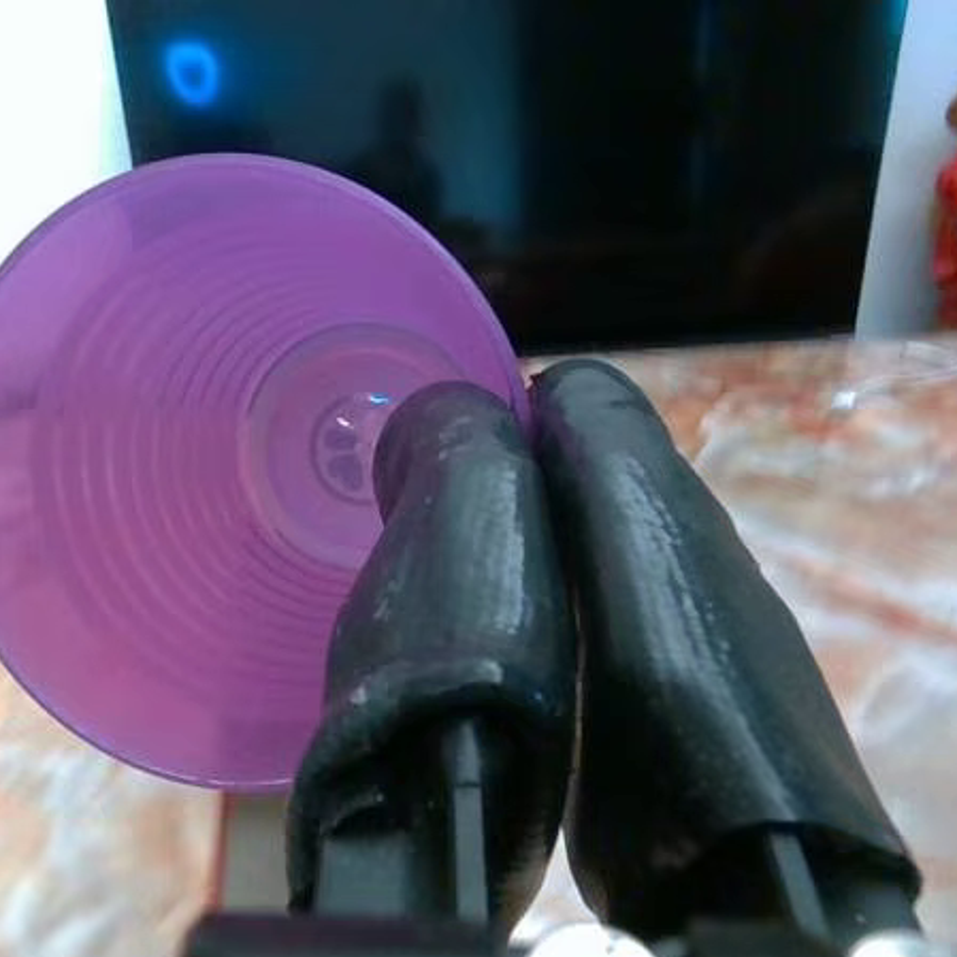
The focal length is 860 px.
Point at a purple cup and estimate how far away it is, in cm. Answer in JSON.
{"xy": [184, 363], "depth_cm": 13.6}
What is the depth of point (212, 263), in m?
0.126
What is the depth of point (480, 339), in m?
0.118
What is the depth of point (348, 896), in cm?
6.4
